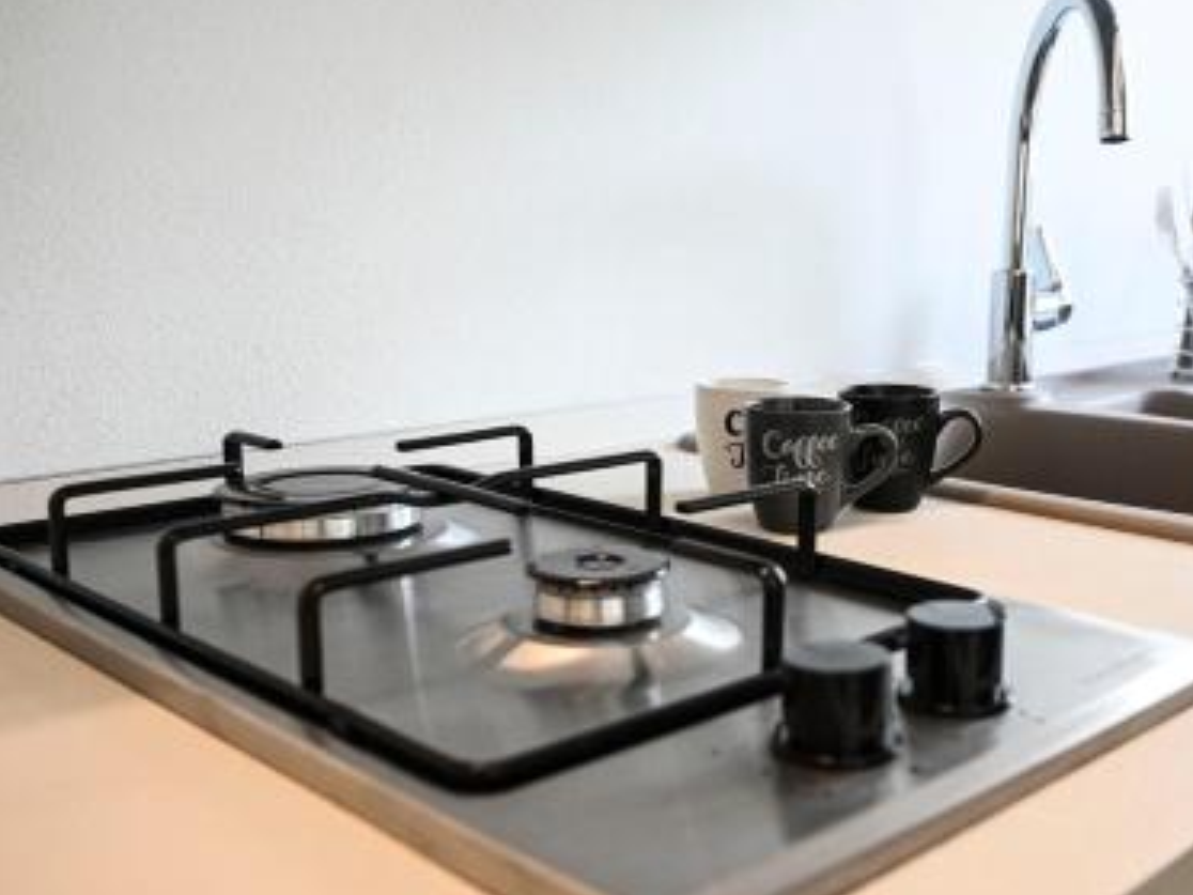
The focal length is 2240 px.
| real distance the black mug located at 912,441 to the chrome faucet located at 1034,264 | 1.4 feet |
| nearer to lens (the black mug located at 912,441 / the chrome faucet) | The black mug |
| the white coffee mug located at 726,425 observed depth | 4.9 feet |
